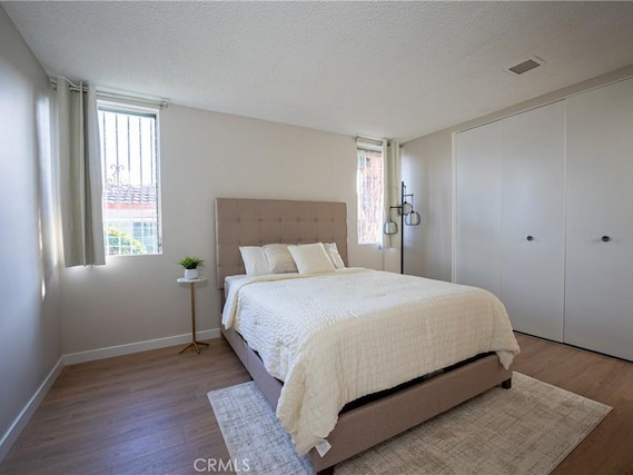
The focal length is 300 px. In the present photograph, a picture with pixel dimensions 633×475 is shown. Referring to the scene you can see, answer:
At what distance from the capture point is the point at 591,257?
2.69 meters

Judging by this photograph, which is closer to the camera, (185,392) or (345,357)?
(345,357)

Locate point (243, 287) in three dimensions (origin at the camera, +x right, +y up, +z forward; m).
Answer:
(-0.61, -0.41, 2.47)

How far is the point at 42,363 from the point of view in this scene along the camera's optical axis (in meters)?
2.17

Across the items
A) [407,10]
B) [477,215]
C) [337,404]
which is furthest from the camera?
[477,215]

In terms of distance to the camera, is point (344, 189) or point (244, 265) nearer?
point (244, 265)

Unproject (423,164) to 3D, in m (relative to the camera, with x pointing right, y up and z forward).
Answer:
(1.55, 1.06, 4.29)

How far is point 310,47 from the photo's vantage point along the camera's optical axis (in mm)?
2118

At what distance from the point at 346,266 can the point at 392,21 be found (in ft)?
8.94

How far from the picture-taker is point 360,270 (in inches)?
126

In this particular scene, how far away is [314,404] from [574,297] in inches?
114

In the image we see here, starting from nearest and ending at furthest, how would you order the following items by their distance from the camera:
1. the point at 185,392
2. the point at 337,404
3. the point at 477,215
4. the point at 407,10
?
the point at 337,404
the point at 407,10
the point at 185,392
the point at 477,215

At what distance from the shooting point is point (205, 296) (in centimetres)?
321

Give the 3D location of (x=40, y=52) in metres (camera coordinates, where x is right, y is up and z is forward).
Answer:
(-2.00, 1.34, 2.17)

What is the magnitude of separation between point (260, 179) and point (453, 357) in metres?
2.65

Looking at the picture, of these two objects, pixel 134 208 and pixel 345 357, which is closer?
pixel 345 357

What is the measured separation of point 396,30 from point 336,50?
434 millimetres

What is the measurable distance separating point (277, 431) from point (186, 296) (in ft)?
6.16

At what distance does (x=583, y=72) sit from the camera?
2.53m

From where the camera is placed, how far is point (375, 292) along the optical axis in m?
2.14

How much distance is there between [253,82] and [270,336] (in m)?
2.15

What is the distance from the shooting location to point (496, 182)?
3.41 m

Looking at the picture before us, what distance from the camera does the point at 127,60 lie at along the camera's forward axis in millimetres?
2278
